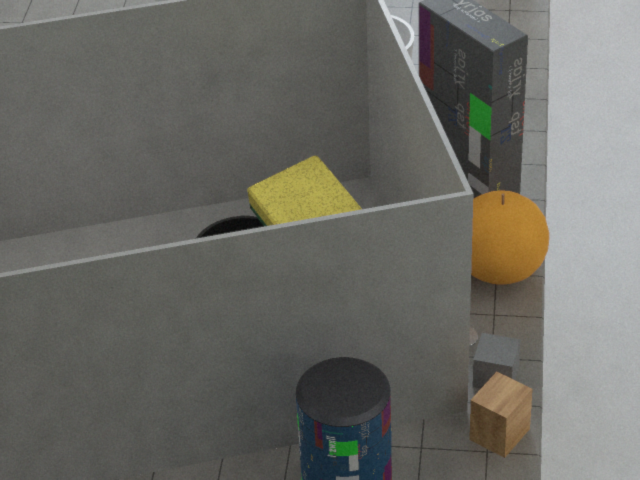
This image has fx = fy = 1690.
Q: The block at pixel x=500, y=414 is how far from the camera? Answer in meters.
A: 1.25 m
Q: What's the straight distance from the block at pixel x=500, y=414 over to the box at pixel x=476, y=88? Answer in meters.
A: 0.29 m
Q: please estimate depth for the box at pixel x=476, y=88
Answer in meters.
A: 1.40 m
Q: Point x=51, y=279 vs point x=395, y=103: is the first one nearer the camera? Return a boolean.
A: True
Q: Judging from the image, how far is point x=51, y=279 from point x=297, y=319? Answer in meters.
A: 0.18 m
Q: Point x=297, y=319 — depth? Answer in meters.
A: 1.21 m
Q: For the log: distance between point x=395, y=103 and point x=472, y=407? Answer in meters.
A: 0.26 m
